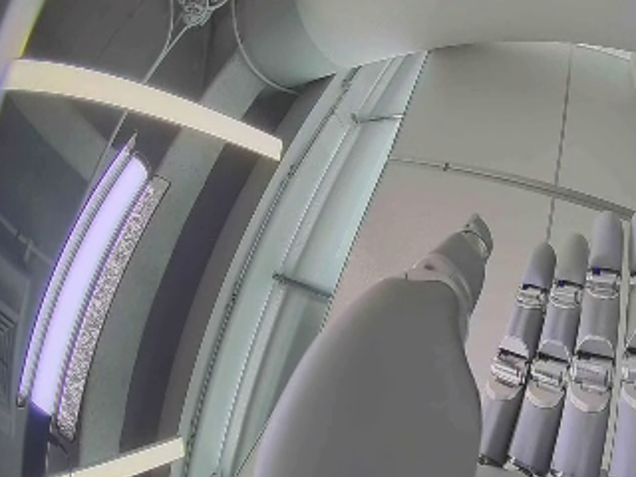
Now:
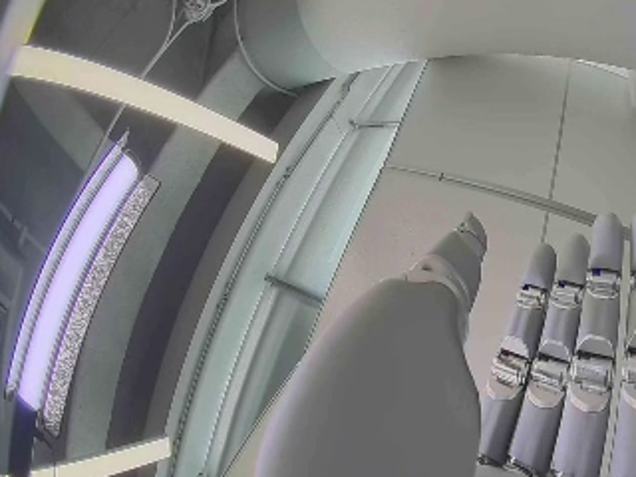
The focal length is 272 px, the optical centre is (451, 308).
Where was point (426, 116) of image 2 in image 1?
[429, 107]
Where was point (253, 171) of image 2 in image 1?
[258, 170]
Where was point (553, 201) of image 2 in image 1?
[560, 187]
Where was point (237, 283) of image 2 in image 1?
[245, 282]
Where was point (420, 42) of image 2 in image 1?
[419, 34]
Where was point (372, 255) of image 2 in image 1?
[380, 247]
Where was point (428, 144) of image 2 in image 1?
[432, 134]
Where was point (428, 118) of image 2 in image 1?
[431, 109]
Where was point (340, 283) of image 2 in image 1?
[348, 277]
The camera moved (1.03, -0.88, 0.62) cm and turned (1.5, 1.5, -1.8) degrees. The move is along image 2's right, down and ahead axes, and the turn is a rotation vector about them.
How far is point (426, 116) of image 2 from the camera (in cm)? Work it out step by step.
In image 1: (429, 107)
Lens distortion: too large to triangulate
Estimated depth ≈ 151.0 cm
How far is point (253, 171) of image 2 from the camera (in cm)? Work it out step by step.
In image 1: (258, 170)
Lens distortion: too large to triangulate
Estimated depth ≈ 150.5 cm
